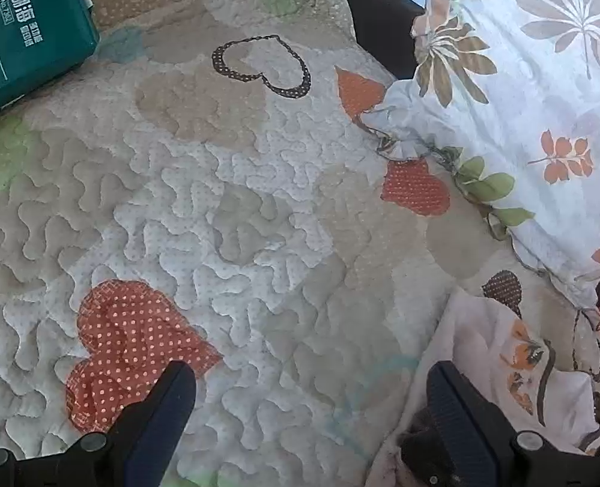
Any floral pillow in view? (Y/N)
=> Y.
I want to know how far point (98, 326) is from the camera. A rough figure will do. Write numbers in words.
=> Eighteen centimetres.
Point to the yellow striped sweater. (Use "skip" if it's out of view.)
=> skip
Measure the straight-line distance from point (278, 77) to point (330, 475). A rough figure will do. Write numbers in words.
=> Thirty-six centimetres.
